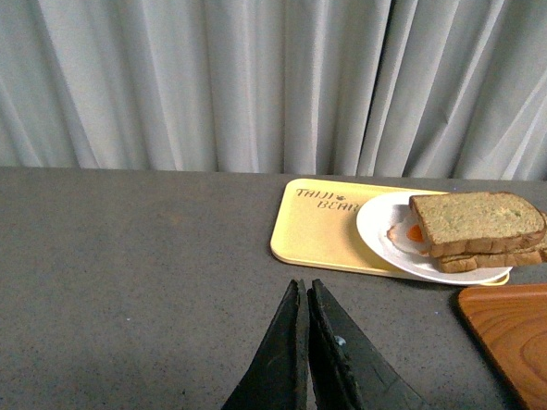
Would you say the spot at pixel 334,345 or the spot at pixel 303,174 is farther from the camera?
The spot at pixel 303,174
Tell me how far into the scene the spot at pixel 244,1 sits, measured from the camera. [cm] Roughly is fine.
55 cm
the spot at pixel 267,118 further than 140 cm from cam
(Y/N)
N
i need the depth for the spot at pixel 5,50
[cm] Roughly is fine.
61 cm
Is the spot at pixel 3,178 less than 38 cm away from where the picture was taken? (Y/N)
N
